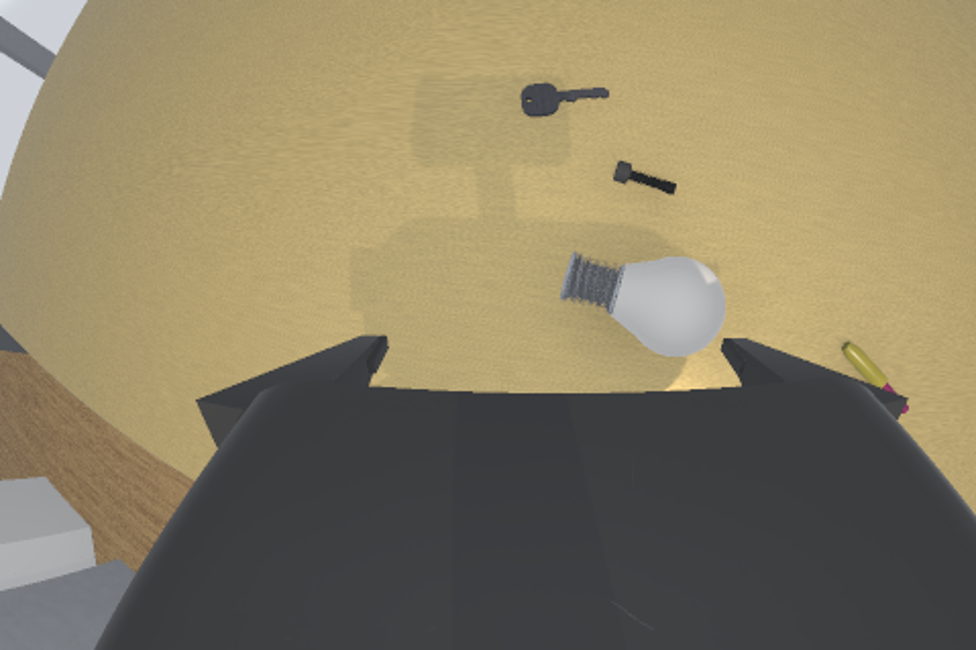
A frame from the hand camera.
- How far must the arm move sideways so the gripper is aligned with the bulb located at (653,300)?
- 4.6 centimetres right
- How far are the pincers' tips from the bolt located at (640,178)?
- About 14.0 centimetres
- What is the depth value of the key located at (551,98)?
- About 26.2 centimetres
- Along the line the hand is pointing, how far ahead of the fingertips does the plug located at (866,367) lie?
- About 5.1 centimetres
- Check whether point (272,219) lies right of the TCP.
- No
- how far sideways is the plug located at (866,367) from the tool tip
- 18.6 centimetres right
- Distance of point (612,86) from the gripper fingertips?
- About 19.6 centimetres
